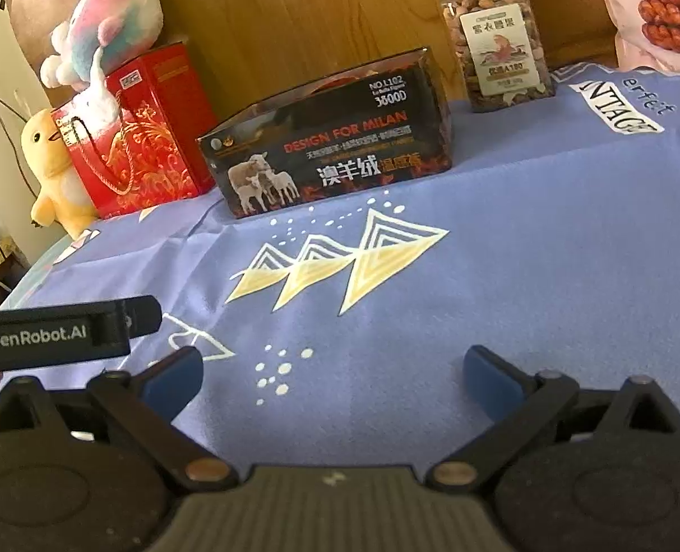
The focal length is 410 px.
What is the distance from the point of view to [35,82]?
0.556 meters

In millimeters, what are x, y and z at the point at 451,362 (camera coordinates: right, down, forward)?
(45, 35, 161)

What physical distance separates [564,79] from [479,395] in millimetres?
397

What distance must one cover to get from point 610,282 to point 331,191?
8.86 inches

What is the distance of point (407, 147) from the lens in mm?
289

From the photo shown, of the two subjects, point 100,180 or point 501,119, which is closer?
point 501,119

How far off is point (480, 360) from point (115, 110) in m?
0.469

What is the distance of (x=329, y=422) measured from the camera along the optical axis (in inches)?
6.33

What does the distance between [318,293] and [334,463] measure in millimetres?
106

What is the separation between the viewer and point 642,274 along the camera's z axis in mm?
148

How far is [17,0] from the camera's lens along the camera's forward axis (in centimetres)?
44.8

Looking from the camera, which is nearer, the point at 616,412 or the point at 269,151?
the point at 616,412

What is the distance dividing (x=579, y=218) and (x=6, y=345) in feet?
0.826

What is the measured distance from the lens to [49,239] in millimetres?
696

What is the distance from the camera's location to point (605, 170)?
0.209 m

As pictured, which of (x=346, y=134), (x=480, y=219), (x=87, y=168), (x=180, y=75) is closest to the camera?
(x=480, y=219)

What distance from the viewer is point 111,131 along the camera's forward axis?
45.8 centimetres

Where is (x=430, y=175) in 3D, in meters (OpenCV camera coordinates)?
(0.067, -0.074, 0.298)

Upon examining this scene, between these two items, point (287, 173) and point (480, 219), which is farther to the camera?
point (287, 173)

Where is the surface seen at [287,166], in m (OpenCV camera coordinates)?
(-0.042, -0.087, 0.323)

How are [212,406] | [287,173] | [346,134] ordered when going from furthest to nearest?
[287,173] > [346,134] > [212,406]

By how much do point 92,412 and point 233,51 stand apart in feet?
1.765

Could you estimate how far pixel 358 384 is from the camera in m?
0.171
